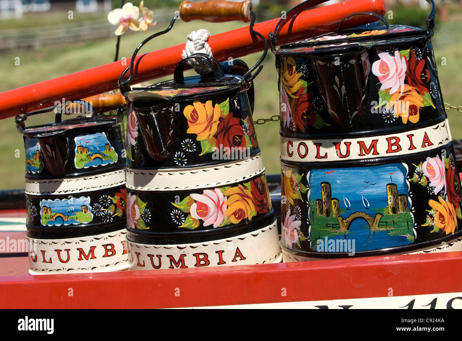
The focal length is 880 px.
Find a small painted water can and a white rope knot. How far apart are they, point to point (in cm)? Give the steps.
Small painted water can: at (197, 172), depth ≈ 133.7 cm
White rope knot: at (198, 48), depth ≈ 145.7 cm
Difference across the image ≈ 20.4 cm
Depth difference = 145.7 - 133.7 = 12.0 cm
Straight-line distance = √(difference across the image² + depth difference²) = √(20.4² + 12.0²) = 23.7 cm
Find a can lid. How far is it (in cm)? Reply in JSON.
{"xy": [356, 38], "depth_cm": 128.8}
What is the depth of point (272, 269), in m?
1.28
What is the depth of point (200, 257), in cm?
135.5
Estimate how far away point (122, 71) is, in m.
1.53
